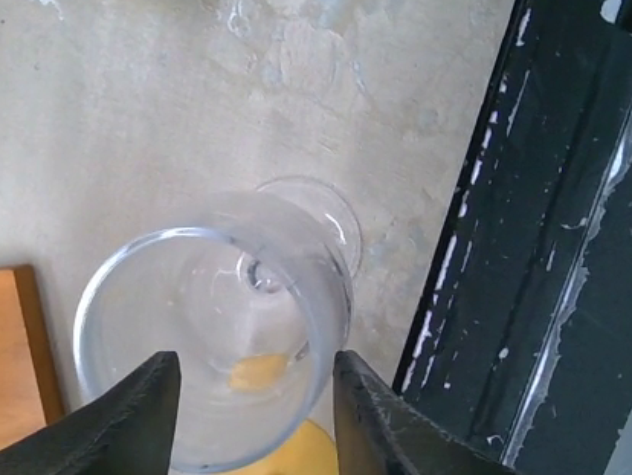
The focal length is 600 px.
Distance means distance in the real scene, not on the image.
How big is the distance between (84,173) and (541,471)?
0.285m

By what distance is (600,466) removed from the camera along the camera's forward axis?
0.304 meters

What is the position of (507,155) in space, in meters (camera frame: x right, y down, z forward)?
(0.093, -0.040, 0.294)

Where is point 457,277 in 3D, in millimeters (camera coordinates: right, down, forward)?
(71, 20, 302)

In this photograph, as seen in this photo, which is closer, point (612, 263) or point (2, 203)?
point (612, 263)

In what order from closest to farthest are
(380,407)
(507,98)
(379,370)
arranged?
1. (380,407)
2. (507,98)
3. (379,370)

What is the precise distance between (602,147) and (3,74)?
303 mm

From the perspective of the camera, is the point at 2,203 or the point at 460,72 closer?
the point at 460,72

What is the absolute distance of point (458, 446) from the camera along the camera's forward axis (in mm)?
87

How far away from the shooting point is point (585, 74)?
28.5cm

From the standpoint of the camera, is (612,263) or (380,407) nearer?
(380,407)

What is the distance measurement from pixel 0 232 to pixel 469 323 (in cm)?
25.5

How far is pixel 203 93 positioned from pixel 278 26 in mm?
50

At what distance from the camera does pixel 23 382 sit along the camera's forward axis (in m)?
0.304

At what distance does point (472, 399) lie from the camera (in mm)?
307

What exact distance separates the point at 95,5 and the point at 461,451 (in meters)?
0.293

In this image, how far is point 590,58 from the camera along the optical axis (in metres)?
0.285

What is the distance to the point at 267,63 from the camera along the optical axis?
0.298 m

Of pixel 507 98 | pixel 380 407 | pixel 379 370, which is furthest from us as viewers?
pixel 379 370

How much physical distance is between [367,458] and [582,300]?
0.243 metres

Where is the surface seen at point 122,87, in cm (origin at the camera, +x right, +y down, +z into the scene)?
(-9.9, -7.7, 30.4)

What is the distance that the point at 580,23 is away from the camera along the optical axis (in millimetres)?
284

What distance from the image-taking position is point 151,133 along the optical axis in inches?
12.02
